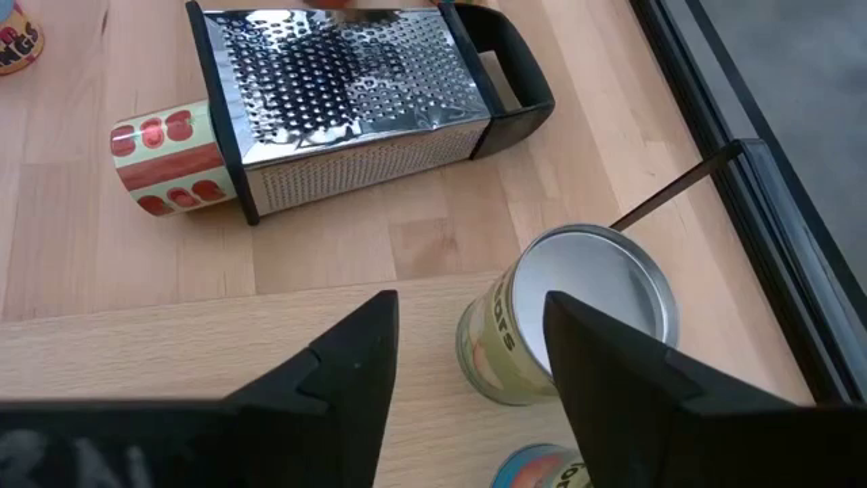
**How far are the tips of the gripper jaws from the can located at (585,262)? (in m) Number only.**
0.083

